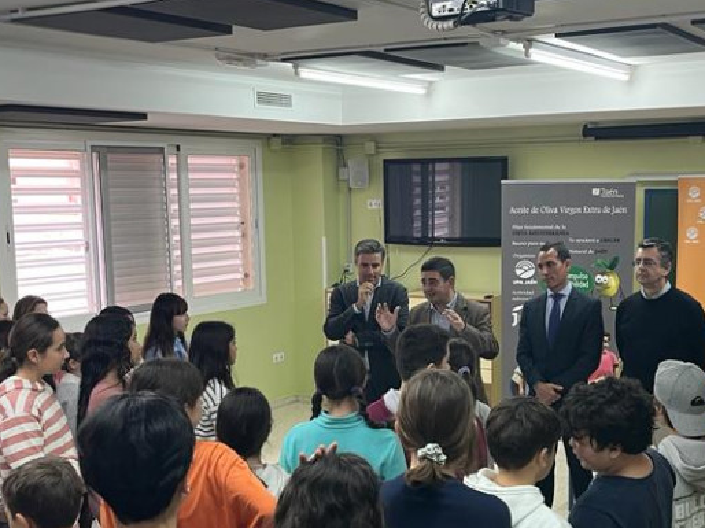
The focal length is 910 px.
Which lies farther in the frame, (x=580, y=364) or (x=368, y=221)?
(x=368, y=221)

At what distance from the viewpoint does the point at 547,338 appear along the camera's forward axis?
4.86 meters

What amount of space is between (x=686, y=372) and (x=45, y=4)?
328 cm

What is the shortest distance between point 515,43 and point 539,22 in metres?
0.36

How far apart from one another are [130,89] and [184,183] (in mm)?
2055

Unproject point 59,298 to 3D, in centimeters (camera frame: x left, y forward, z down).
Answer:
(226, 716, 27)

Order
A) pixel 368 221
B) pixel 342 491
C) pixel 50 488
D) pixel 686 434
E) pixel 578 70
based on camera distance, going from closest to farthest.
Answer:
pixel 342 491 < pixel 50 488 < pixel 686 434 < pixel 578 70 < pixel 368 221

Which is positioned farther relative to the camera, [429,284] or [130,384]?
[429,284]

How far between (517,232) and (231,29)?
380cm

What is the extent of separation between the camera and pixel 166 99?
6.40 metres

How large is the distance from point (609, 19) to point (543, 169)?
11.5ft

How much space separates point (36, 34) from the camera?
513cm

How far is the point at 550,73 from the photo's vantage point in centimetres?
668

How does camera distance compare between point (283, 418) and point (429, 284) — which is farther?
point (283, 418)

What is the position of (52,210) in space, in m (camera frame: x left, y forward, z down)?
(2.29, 7.12, -0.40)

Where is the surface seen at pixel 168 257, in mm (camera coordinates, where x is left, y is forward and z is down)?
(1600, 8022, -51)

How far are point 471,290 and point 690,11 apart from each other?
432cm

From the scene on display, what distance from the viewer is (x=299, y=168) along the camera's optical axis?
30.1 ft

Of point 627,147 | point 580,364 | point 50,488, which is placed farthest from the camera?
point 627,147

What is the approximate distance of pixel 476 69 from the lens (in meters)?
6.48

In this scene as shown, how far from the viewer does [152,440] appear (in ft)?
5.17

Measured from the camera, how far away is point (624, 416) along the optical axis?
7.47 ft

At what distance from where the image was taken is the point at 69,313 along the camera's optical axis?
7204mm
